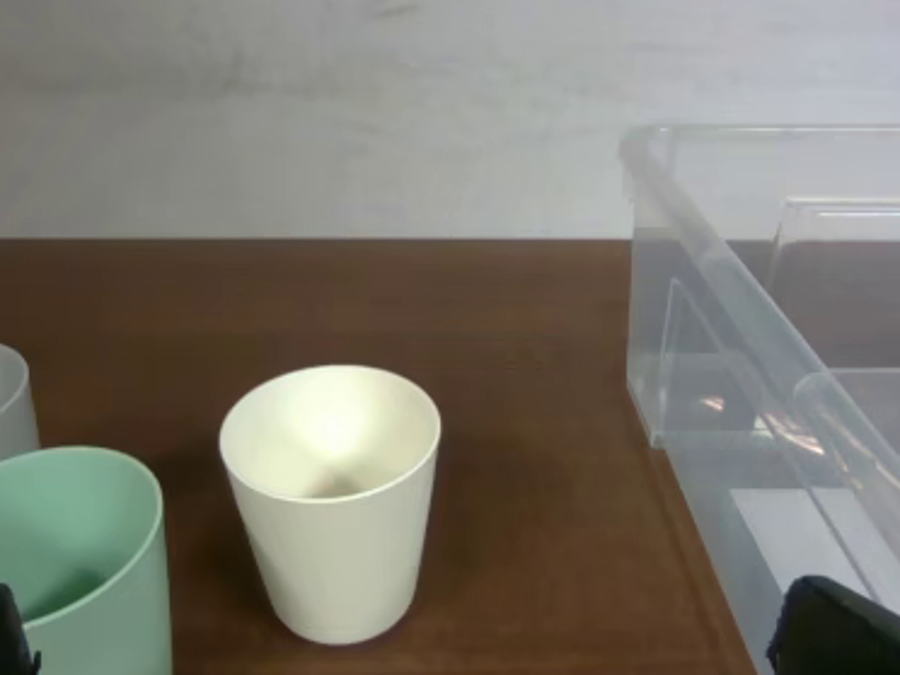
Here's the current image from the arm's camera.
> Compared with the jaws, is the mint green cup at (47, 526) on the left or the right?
left
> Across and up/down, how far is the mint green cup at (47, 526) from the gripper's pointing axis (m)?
0.125 to the left, then 0.102 down
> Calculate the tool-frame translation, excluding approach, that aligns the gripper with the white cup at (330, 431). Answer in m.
0.032 to the left, then 0.097 down
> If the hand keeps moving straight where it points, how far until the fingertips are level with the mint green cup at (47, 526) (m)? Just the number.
0.144
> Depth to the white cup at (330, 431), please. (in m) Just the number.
0.315
